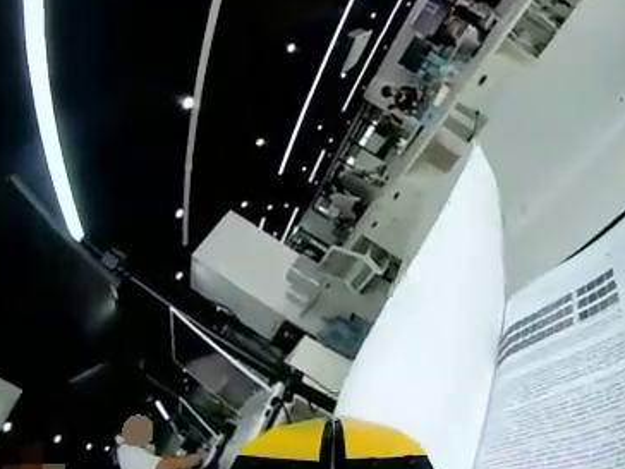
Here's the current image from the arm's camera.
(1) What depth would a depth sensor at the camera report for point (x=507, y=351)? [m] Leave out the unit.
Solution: 0.261
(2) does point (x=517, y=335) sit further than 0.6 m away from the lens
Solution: No
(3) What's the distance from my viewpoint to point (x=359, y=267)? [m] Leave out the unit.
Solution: 3.442
